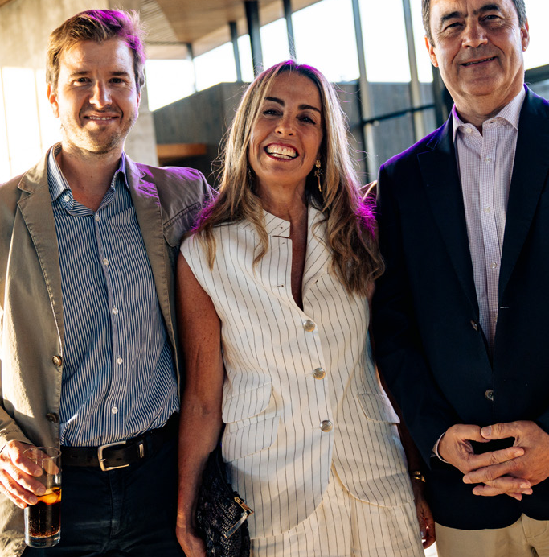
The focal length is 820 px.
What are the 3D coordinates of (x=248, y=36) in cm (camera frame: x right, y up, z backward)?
(-46, 430, -1433)

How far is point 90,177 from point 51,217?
0.18m

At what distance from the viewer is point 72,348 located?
2.05 metres

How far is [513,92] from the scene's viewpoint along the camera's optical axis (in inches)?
79.1

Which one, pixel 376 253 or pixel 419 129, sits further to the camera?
pixel 419 129

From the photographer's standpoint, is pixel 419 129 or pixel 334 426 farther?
pixel 419 129

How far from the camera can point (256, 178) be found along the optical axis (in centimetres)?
217

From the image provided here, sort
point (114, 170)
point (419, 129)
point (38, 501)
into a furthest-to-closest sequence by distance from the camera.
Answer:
point (419, 129) → point (114, 170) → point (38, 501)

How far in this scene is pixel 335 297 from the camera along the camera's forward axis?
205 cm

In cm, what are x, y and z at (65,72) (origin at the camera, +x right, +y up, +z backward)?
(-56, 55, -215)

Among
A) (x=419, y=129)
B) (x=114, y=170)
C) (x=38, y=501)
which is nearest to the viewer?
(x=38, y=501)

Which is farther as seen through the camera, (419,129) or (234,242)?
(419,129)

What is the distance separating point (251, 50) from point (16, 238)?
1299 cm

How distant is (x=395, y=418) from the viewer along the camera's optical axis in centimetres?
213

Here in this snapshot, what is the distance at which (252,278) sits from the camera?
2.01 meters

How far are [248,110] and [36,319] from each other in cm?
76

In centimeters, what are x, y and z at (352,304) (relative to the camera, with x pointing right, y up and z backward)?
(20, -7, -206)

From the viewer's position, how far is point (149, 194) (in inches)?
87.2

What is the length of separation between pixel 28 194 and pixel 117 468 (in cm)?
73

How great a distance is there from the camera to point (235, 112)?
218 cm

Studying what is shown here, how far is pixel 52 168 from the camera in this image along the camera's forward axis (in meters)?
2.17

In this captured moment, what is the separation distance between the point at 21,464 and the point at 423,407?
0.93 m

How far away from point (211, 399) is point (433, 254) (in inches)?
25.8
